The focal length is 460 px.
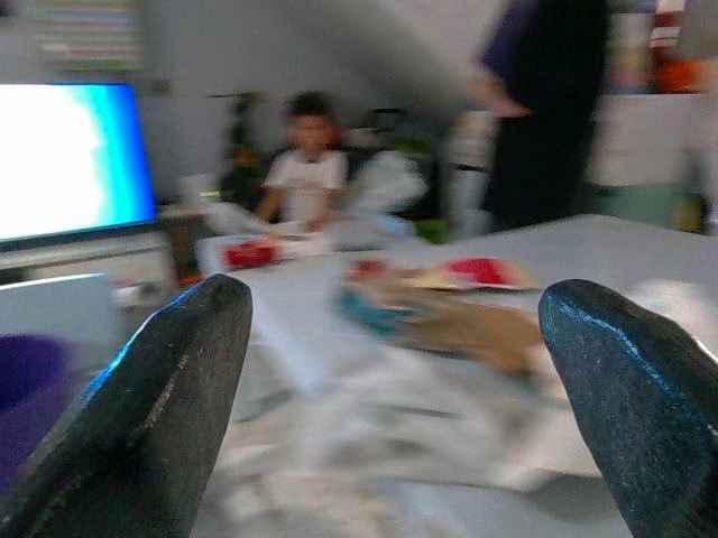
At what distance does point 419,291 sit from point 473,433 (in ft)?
0.568

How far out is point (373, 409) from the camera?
1.057ft

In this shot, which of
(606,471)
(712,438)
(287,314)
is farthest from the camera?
(287,314)

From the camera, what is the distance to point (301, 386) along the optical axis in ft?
1.306

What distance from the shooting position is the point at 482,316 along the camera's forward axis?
16.94 inches

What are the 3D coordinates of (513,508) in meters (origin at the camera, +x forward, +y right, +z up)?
(0.254, 0.088, -0.139)

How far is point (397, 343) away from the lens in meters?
0.419

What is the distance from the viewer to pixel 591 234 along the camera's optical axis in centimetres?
84.9

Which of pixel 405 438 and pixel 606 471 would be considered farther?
pixel 405 438

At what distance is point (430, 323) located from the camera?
0.413m

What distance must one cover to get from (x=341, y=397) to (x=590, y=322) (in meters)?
0.284

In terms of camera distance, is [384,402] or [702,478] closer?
[702,478]

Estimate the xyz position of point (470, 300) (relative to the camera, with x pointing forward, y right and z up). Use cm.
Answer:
(51.5, 13.0, -4.6)

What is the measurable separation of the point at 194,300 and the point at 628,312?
0.075m

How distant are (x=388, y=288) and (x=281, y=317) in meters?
0.117

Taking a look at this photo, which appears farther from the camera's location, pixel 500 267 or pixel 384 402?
pixel 500 267

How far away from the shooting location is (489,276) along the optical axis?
56.1cm

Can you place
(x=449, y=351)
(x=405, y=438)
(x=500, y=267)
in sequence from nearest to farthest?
1. (x=405, y=438)
2. (x=449, y=351)
3. (x=500, y=267)

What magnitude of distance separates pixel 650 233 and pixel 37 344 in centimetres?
113.0

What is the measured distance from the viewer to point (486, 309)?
0.440 metres

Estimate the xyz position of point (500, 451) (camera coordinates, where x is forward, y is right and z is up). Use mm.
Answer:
(284, 91, -120)

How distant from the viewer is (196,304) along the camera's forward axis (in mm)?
78

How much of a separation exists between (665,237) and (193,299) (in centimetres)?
98.0
